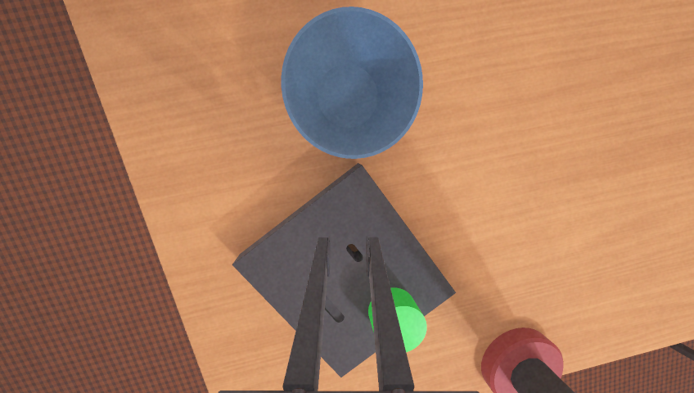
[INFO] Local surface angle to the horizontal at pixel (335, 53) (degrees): 54°
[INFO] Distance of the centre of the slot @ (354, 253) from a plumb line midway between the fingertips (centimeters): 3.4 centimetres
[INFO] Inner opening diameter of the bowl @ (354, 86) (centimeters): 10.0 centimetres
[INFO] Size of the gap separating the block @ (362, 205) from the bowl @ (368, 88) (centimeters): 1.6 centimetres
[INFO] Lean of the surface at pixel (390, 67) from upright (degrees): 33°
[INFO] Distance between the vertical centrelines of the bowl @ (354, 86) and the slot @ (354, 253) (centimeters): 14.0 centimetres
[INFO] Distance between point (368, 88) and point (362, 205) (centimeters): 10.5 centimetres
